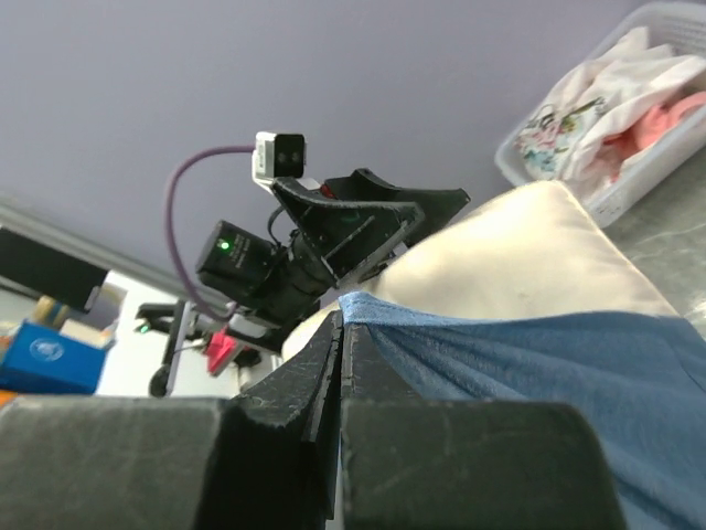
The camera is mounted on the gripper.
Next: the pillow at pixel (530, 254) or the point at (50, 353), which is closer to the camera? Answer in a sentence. The pillow at pixel (530, 254) is the nearer one.
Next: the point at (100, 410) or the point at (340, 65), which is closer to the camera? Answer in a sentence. The point at (100, 410) is the nearer one.
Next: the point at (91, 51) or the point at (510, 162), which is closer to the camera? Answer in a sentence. The point at (91, 51) is the nearer one.
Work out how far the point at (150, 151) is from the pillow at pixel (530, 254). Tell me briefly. About 62.0cm, straight-line.
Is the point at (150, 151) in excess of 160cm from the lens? no
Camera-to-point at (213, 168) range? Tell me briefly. Depth: 73.8cm.
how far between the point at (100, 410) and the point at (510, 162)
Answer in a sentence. They're about 83.1cm apart.
